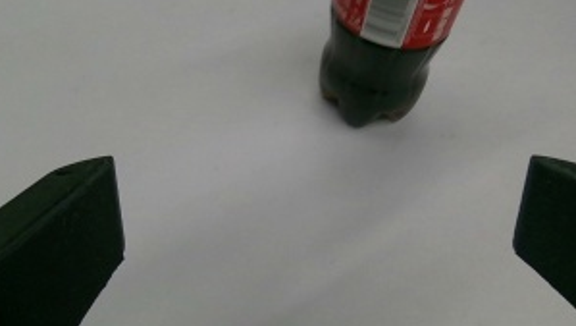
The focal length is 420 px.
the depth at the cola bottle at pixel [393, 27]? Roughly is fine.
The camera is 0.19 m from the cola bottle at pixel [393, 27].
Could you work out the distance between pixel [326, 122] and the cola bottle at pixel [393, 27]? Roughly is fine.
Close to 0.08 m.
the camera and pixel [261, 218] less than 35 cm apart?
Yes.
